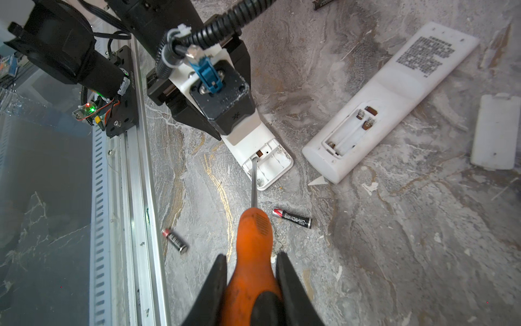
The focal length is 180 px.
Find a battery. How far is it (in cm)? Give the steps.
Location: (279, 213)
Edges: (272, 212), (311, 223)
Apparent size = √((311 - 272)² + (223 - 212)²) = 41 px
True size ≈ 4.1 cm
Distance from the camera = focal length × true size / apparent size = 180 × 4.1 / 41 = 18.0 cm
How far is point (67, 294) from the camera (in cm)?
28.3
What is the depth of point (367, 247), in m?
0.171
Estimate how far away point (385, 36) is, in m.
0.215
